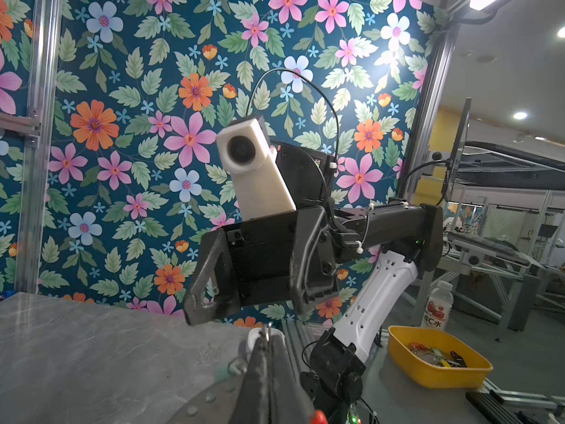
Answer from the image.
**Which one is closer to the lens, the point at (34, 194) or the point at (428, 43), in this image?**
point at (34, 194)

**Which one is closer to the lens, the point at (438, 76) or the point at (65, 120), in this image?**
point at (65, 120)

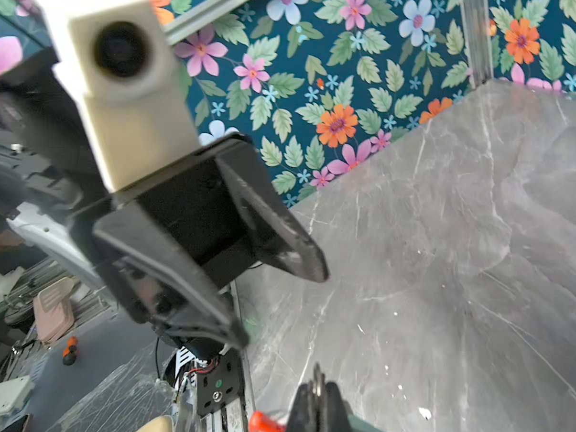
**Which one is closer to the lens, the point at (426, 80) or the point at (277, 403), in this image?**
point at (277, 403)

**Which one is closer to the lens, the point at (382, 82) or the point at (521, 197), in this image?**
point at (521, 197)

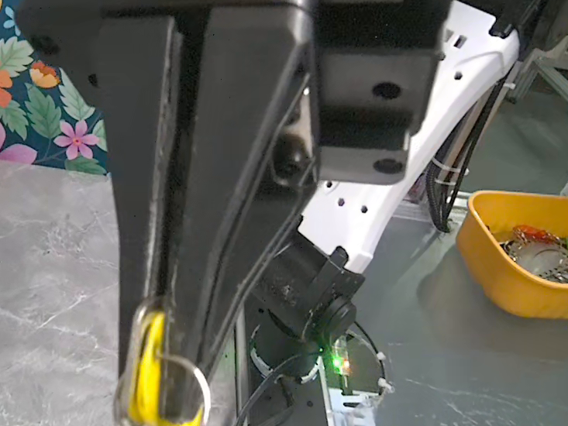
**Which one is closer to the lens, the point at (536, 35) or the point at (383, 36), in this image?**
point at (383, 36)

**Which one is closer to the lens, the point at (187, 390) or the point at (28, 80), in this image?**
point at (187, 390)

